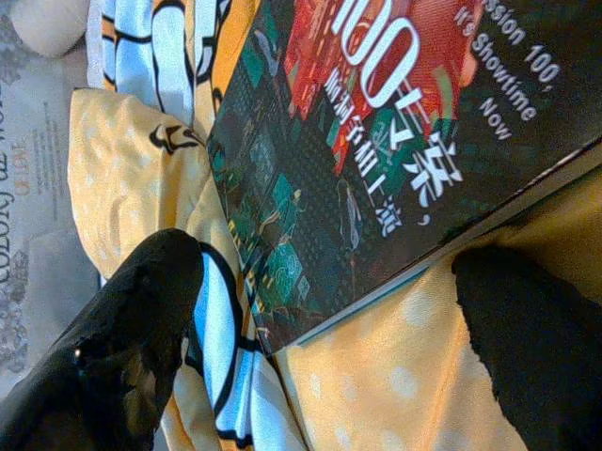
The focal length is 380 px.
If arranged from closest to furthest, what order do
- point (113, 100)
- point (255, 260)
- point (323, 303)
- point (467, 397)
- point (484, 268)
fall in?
1. point (484, 268)
2. point (467, 397)
3. point (323, 303)
4. point (255, 260)
5. point (113, 100)

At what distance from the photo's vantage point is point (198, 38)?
0.26m

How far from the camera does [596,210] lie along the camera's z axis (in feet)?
0.28

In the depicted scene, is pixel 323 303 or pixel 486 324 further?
pixel 323 303

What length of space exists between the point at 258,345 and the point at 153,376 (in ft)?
0.48

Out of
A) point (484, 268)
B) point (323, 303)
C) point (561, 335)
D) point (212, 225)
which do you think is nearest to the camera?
point (561, 335)

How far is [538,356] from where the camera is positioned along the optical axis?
0.223 ft

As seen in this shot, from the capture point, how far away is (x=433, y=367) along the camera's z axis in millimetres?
111

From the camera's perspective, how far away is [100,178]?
0.31 meters

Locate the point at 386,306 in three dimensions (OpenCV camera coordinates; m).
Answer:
(0.028, 0.027, 0.124)

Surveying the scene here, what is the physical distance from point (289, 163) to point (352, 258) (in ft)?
0.17

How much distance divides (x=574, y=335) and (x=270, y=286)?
0.13 m

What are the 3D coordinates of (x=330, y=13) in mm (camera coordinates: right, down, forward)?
(9, -65, 116)

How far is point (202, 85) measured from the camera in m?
0.26

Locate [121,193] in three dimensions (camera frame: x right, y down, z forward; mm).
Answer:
(-130, -22, 275)

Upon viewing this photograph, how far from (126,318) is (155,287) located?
0.01m

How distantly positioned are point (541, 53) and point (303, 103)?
0.269 ft

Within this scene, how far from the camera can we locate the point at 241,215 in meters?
0.20

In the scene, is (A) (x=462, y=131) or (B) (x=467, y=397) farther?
(B) (x=467, y=397)

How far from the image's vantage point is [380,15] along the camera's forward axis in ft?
0.32

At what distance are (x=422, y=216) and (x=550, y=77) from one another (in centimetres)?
3.6

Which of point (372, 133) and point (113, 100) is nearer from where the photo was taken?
point (372, 133)

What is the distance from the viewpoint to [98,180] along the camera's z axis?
0.31 m
